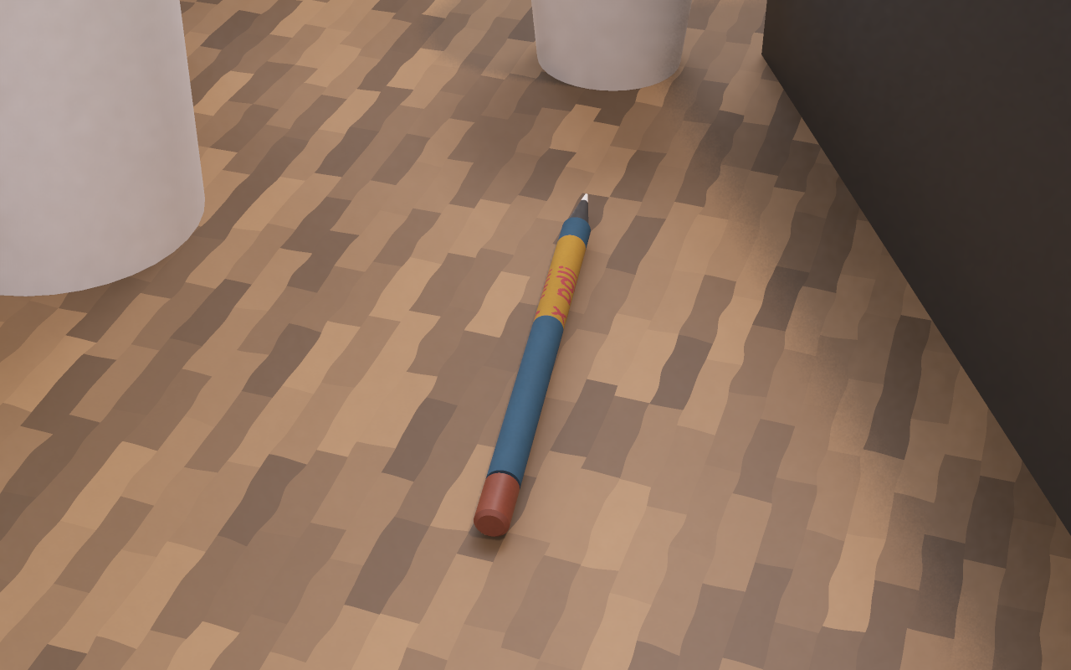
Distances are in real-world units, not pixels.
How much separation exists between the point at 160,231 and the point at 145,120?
0.04m

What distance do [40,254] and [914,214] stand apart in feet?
0.78

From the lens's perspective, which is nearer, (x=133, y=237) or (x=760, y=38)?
(x=133, y=237)

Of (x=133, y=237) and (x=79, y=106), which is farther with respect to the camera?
(x=133, y=237)

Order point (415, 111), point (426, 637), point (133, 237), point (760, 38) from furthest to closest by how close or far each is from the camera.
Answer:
1. point (760, 38)
2. point (415, 111)
3. point (133, 237)
4. point (426, 637)

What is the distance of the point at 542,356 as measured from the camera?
0.41 metres

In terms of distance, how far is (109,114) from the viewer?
42.6 cm

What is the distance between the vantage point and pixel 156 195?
451mm

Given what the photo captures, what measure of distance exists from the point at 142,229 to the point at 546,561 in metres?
0.16

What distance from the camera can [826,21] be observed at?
501mm

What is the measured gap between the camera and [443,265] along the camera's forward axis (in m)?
0.46

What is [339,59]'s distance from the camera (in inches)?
22.15

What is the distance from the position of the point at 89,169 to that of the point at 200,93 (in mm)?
117

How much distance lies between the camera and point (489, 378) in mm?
420

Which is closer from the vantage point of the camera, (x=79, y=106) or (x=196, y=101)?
(x=79, y=106)

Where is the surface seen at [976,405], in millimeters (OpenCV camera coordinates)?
(112, 18, 413)

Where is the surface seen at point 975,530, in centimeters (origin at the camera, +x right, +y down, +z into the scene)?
(10.1, 4.5, 37.6)

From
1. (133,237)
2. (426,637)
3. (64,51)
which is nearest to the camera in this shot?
(426,637)

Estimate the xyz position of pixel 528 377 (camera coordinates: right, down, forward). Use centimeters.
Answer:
(-0.2, 1.1, 40.7)

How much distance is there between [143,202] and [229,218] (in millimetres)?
37

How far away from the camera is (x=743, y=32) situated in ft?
1.91

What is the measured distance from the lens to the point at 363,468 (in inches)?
15.39
